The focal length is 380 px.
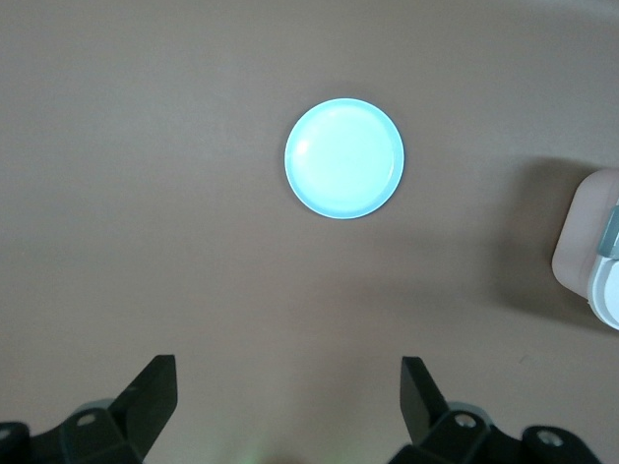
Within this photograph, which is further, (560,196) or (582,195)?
(560,196)

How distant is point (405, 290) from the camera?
0.641 metres

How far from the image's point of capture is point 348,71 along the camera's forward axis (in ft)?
1.948

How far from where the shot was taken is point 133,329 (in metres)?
0.671

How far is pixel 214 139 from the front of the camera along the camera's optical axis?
618mm

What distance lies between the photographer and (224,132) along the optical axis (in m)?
0.616

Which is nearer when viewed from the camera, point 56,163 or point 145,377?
point 145,377

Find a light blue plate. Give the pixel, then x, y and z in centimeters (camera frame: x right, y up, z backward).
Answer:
(343,158), at (5.5, 11.6, -60.7)

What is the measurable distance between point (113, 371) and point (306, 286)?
38.5cm

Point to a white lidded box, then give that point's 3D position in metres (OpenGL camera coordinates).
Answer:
(594, 260), at (0.376, -0.037, -0.496)

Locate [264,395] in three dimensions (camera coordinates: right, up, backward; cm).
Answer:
(-8.1, -29.3, -67.9)

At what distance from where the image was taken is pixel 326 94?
601 mm

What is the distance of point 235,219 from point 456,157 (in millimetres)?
371

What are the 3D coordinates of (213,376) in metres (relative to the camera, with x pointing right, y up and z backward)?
(-0.172, -0.257, -0.677)

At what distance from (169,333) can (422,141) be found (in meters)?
0.539

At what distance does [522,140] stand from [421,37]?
22.4cm

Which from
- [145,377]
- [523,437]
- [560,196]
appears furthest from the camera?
[560,196]

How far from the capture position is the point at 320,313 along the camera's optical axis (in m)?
0.652

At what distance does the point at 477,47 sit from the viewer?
1.903ft
